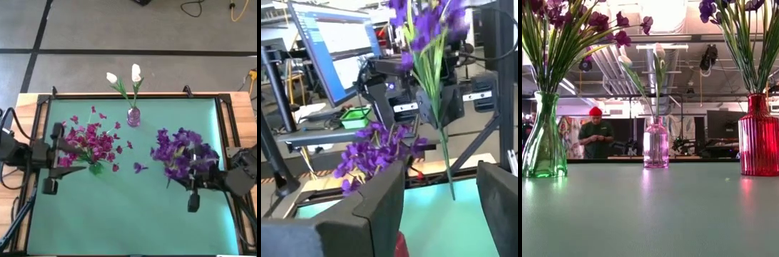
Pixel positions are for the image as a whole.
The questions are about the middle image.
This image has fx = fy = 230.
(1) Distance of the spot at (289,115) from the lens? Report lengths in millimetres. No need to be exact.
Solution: Around 1167 mm
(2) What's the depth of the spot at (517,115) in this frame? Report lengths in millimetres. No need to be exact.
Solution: Around 3124 mm
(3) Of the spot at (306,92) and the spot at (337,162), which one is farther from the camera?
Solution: The spot at (306,92)
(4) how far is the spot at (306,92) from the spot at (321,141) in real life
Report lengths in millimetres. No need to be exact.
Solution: Around 3809 mm
